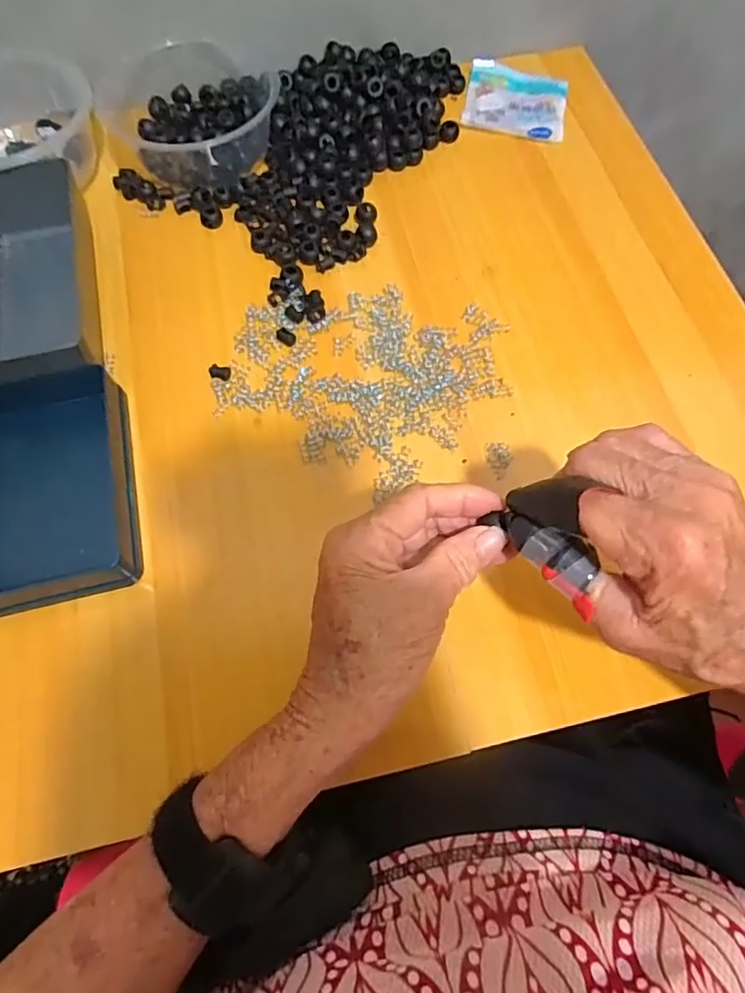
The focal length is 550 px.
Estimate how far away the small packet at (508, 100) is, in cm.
52.7
